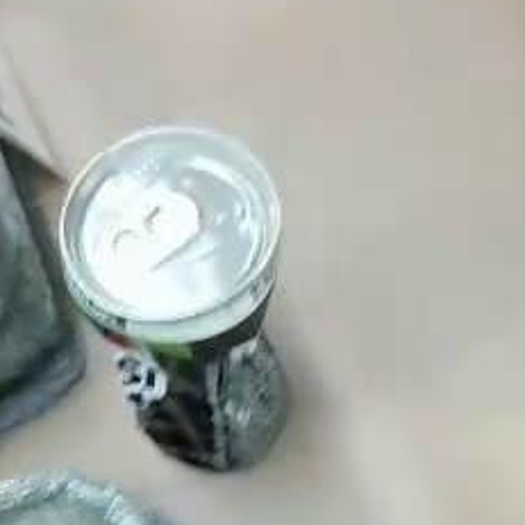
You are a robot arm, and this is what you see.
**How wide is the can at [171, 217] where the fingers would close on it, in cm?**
4.7cm

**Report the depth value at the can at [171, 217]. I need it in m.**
0.196m

